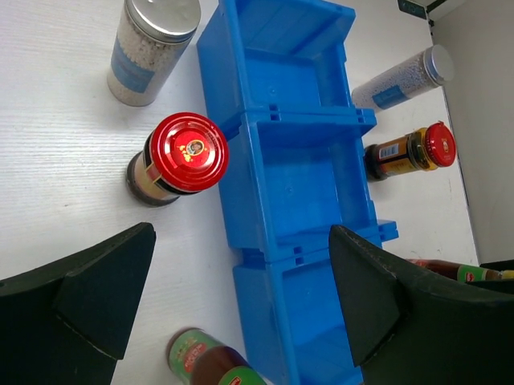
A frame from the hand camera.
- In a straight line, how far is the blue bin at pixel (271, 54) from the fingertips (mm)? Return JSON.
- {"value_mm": 413}
